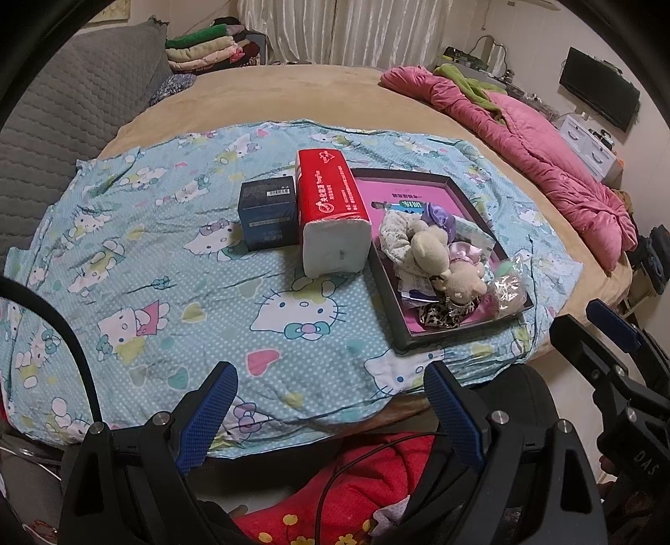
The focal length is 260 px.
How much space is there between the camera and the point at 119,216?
0.34 m

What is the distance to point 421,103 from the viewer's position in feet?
2.84

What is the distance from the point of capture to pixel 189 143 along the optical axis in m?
0.49

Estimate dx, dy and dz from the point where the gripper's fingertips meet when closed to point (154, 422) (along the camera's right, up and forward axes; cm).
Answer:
(-6.4, -1.1, -6.4)

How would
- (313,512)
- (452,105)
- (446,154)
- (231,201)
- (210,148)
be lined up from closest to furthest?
(313,512) < (231,201) < (210,148) < (446,154) < (452,105)

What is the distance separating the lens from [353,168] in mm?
403

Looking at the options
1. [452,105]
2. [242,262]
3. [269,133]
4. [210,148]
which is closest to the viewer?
[242,262]

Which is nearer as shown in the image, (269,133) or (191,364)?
(191,364)

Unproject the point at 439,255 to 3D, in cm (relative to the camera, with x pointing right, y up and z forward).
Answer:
(11.5, 4.1, 25.9)

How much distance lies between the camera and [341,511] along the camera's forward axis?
0.21m

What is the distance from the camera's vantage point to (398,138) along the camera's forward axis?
581 mm

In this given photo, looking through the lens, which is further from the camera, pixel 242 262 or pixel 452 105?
pixel 452 105

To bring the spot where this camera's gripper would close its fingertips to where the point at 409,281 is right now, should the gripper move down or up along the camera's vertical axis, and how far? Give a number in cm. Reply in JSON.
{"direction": "up", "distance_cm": 4.8}

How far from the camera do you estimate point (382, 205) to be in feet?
1.31

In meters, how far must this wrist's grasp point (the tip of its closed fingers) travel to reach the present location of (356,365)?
0.14

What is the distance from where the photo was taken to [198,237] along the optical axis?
0.34 meters

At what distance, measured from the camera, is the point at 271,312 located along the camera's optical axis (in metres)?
0.29

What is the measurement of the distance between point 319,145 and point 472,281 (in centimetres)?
45.1

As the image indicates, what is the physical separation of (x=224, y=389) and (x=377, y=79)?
5.277ft

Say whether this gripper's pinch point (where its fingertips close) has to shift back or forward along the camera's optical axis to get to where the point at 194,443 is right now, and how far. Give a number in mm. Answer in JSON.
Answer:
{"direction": "back", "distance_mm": 61}

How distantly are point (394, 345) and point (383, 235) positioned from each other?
128 mm

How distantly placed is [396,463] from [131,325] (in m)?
0.36

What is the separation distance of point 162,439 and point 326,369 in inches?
8.10

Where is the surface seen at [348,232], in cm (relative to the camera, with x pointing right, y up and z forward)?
(1.7, 6.5, 26.9)

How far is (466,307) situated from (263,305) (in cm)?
23.4

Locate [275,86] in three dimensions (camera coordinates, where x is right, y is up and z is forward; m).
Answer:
(-0.240, 0.865, 0.801)

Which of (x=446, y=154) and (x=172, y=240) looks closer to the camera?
(x=172, y=240)
